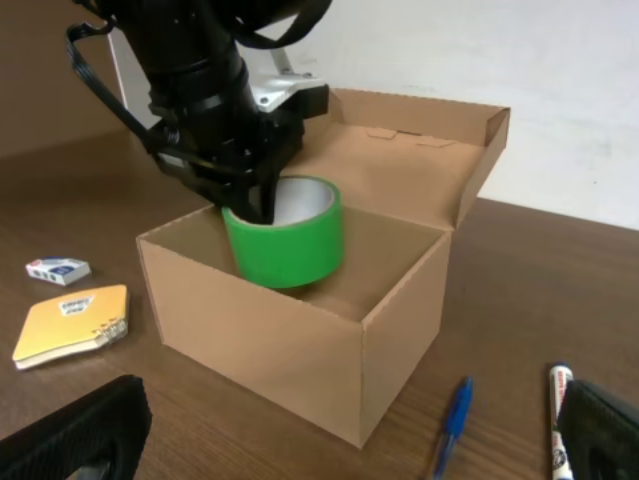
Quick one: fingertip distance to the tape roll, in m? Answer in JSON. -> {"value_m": 0.217}
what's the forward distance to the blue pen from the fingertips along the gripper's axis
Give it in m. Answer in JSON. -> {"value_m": 0.147}
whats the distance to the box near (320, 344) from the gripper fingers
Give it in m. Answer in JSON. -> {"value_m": 0.157}
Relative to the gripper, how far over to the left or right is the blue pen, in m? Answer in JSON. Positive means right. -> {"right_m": 0.069}
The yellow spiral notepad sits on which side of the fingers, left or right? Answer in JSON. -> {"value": "left"}
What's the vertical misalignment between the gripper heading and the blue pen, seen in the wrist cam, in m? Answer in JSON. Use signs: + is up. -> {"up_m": -0.159}
